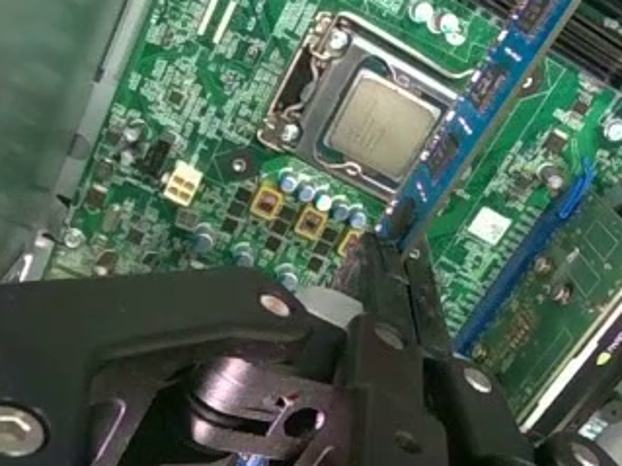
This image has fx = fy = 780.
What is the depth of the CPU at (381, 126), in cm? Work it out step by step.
Actual size ≈ 3.0 cm
Edge pixels: (360, 165), (402, 88)
Size in pixels = √((402 − 360)² + (165 − 88)²) = 88 px
Depth = focal length × actual size ÷ size in pixels = 780 × 3.0 ÷ 88 = 26.6 cm
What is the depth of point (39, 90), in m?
0.20
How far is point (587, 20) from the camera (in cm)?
25.8
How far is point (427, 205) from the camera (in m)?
0.17
